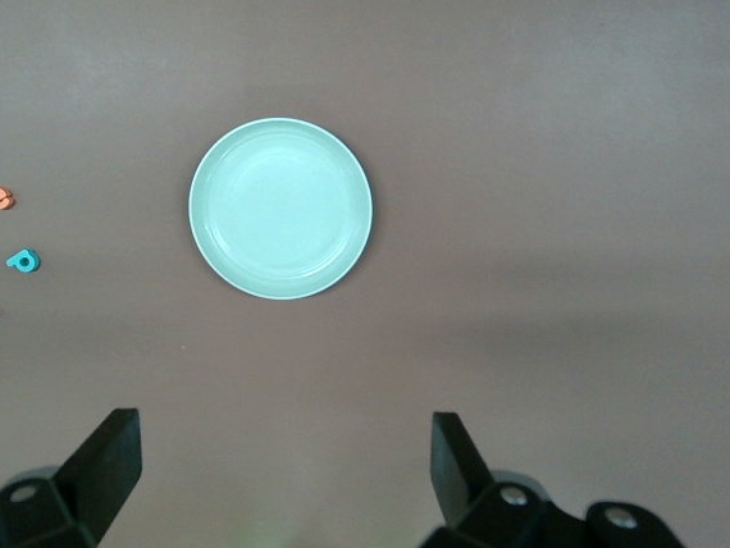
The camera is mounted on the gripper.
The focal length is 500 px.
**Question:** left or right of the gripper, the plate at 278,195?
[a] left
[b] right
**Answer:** [a]

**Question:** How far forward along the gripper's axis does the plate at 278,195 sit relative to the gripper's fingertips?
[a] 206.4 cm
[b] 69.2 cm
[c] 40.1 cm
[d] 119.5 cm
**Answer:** [c]

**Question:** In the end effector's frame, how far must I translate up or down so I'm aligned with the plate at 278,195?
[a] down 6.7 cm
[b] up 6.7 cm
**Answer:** [b]

